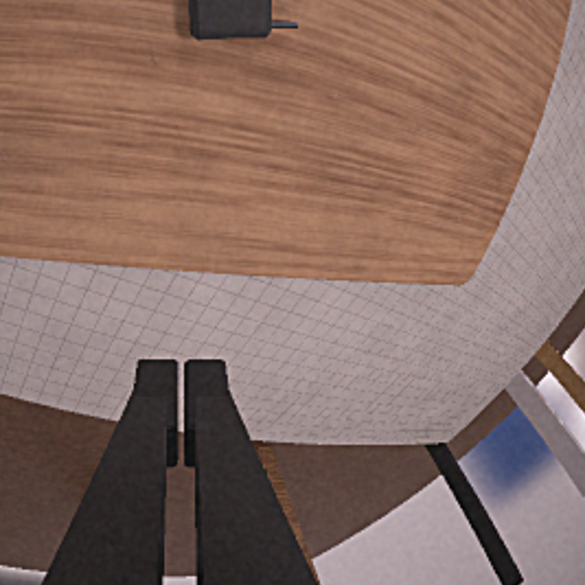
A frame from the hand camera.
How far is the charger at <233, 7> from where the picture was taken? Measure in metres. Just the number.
0.171

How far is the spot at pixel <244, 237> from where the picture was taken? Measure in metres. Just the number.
0.278

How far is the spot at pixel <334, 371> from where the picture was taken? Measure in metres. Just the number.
0.427

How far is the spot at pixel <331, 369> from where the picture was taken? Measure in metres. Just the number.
0.423

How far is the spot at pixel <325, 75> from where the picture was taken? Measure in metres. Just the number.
0.228

